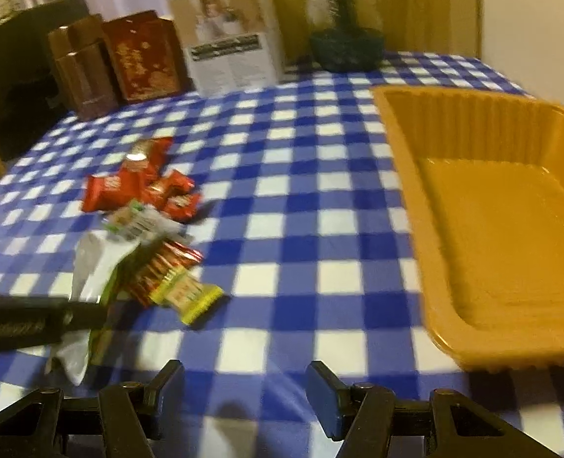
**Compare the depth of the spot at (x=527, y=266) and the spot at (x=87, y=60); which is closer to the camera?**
the spot at (x=527, y=266)

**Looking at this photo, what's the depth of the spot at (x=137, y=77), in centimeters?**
approx. 57.3 cm

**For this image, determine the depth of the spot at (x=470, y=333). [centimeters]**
approx. 11.8 cm

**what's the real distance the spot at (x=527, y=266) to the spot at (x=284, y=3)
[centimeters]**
approx. 58.2 cm

